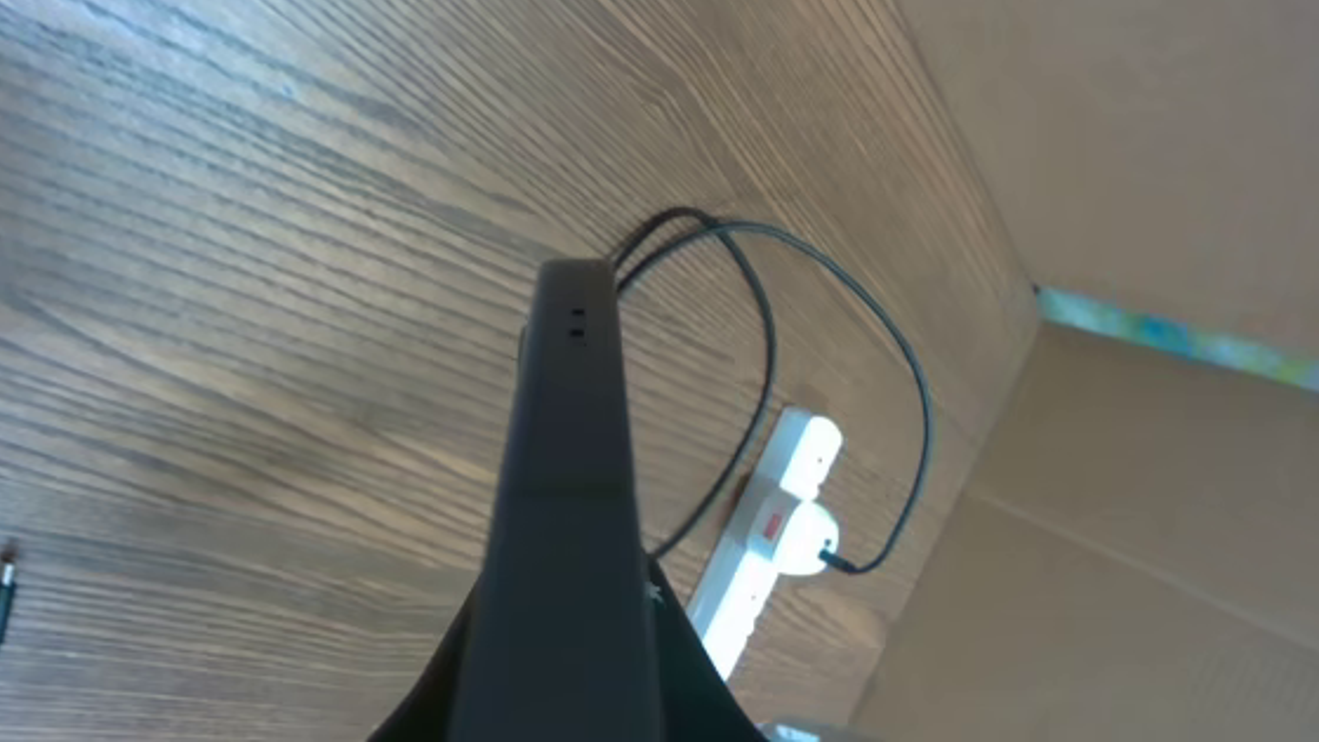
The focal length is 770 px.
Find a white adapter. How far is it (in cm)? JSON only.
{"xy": [780, 531], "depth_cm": 50.0}
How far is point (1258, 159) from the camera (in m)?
0.47
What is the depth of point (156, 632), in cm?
29.7
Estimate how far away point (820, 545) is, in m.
0.52
